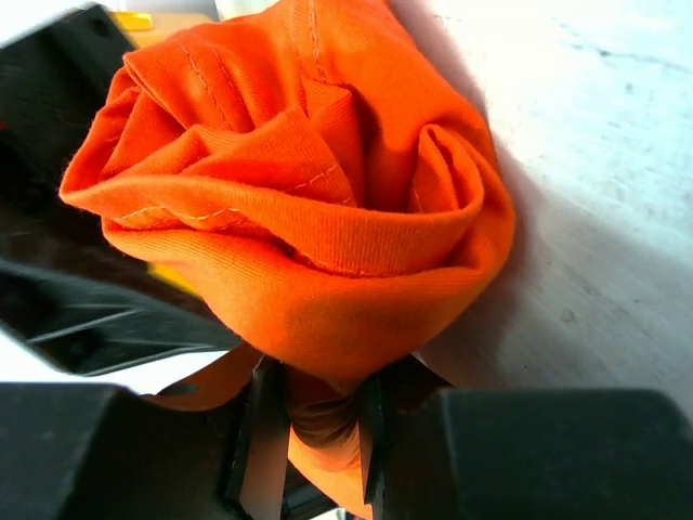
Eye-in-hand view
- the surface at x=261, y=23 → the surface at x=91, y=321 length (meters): 0.119
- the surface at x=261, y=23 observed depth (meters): 0.090
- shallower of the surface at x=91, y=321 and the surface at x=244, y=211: surface at x=244, y=211
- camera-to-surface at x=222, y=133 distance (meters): 0.080
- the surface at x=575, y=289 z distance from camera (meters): 0.068
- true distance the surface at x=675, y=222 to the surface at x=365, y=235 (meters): 0.039
